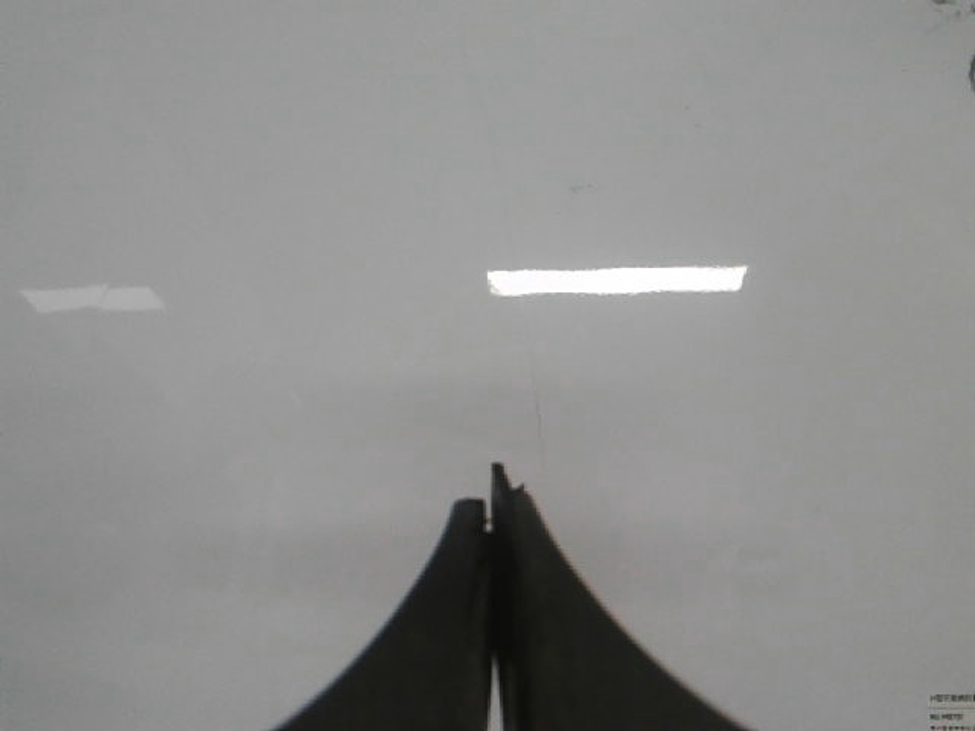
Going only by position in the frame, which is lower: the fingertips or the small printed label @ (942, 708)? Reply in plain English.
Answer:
The small printed label @ (942, 708) is lower in the frame.
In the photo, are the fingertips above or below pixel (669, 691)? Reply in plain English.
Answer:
In the photo, the fingertips are above pixel (669, 691).
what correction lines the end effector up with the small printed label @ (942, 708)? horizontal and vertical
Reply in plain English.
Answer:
Move 186 millimetres to the right and 178 millimetres down to align with the small printed label @ (942, 708).
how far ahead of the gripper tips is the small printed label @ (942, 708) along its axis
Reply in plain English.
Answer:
Roughly 143 millimetres.
